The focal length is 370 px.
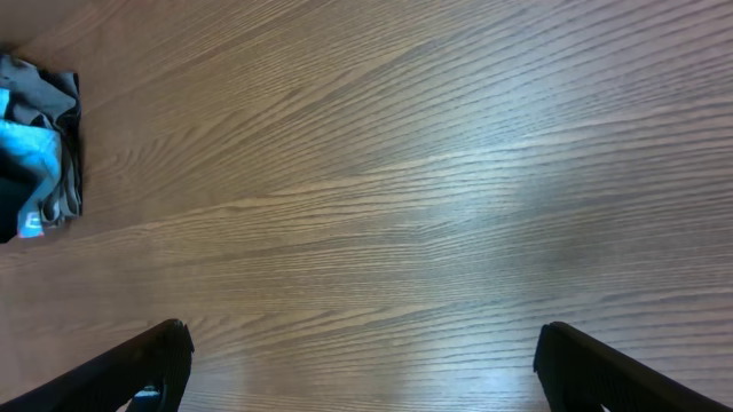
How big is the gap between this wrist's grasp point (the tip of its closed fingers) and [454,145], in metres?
0.328

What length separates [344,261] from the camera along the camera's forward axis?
1.513 feet

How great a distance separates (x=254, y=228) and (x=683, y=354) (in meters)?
0.483

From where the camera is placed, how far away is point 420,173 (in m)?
0.410

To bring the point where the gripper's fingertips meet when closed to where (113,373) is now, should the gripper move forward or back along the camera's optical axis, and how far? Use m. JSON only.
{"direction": "back", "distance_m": 0.028}

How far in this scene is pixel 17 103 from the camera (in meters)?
0.588

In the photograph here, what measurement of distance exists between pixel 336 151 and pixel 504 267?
230 mm

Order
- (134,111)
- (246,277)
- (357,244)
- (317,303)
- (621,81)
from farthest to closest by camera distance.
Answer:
1. (134,111)
2. (246,277)
3. (317,303)
4. (357,244)
5. (621,81)

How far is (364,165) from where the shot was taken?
0.436 m

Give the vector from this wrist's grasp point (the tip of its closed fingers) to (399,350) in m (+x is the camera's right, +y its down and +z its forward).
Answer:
(0.043, 0.141, 0.348)

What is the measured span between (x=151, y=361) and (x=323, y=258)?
1.299 feet

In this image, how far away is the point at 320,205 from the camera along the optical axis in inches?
18.37

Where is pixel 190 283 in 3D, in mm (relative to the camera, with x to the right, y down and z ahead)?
(-268, 123, 575)

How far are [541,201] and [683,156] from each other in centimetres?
11.8

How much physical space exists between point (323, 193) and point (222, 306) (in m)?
0.246

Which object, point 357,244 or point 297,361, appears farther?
point 297,361

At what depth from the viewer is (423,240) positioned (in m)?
0.417

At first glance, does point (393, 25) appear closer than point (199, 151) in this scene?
Yes

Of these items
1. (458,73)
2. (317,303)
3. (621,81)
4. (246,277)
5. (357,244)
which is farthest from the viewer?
(246,277)

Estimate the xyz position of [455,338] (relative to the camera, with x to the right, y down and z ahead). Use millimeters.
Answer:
(103, 150, 414)

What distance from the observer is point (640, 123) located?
0.325 metres

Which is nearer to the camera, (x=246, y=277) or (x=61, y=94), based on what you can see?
(x=246, y=277)

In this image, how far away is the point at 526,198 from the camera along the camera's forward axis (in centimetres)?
36.9

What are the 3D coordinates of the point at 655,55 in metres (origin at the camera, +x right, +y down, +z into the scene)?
(0.252, -0.128, 0.317)

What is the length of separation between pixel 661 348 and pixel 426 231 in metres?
0.239

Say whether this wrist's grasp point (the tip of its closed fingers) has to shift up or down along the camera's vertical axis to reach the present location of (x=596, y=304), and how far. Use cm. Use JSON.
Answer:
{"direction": "down", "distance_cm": 6.2}

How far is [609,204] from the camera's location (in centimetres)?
34.1
